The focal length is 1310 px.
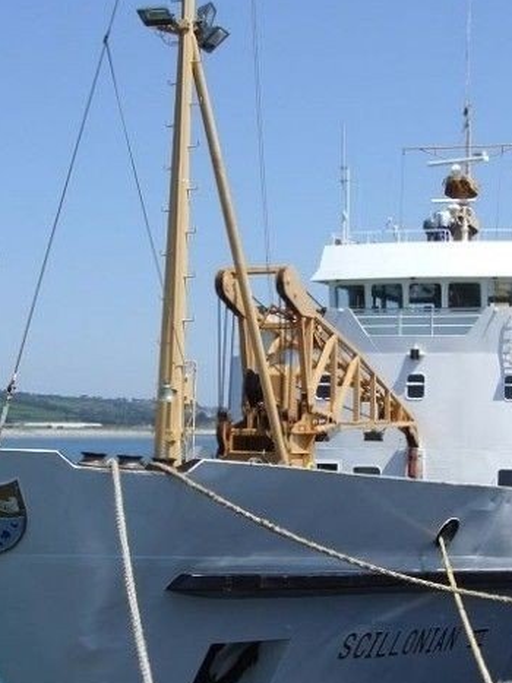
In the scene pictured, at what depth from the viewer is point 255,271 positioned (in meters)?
12.9

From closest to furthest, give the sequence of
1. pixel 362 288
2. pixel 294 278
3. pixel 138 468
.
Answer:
pixel 138 468 < pixel 294 278 < pixel 362 288

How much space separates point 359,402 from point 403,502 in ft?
12.5

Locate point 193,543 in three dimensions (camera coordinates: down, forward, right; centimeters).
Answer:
(143, 923, -44)

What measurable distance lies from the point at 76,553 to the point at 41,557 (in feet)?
0.93

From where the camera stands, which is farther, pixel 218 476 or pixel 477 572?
pixel 477 572

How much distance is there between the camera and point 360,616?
10.5m

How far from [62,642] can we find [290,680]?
204cm

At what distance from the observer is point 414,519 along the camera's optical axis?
10713 mm

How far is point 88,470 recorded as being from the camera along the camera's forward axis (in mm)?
8559

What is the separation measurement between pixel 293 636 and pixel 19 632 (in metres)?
2.11

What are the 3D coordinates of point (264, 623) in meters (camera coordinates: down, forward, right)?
(2.13, 9.76, 0.06)

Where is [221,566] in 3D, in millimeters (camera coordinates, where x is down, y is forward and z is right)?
(1640, 9454, -250)

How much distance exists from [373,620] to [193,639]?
72.7 inches

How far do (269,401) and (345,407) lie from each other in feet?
10.3

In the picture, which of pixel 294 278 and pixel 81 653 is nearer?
pixel 81 653

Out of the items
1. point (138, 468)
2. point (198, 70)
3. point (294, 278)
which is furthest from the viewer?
point (294, 278)

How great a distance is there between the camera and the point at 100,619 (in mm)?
8942

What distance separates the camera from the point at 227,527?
9.38 meters

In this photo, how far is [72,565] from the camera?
8.87 metres

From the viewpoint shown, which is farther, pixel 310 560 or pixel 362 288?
pixel 362 288

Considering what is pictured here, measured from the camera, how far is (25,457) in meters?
8.66

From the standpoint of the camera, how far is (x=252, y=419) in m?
12.9
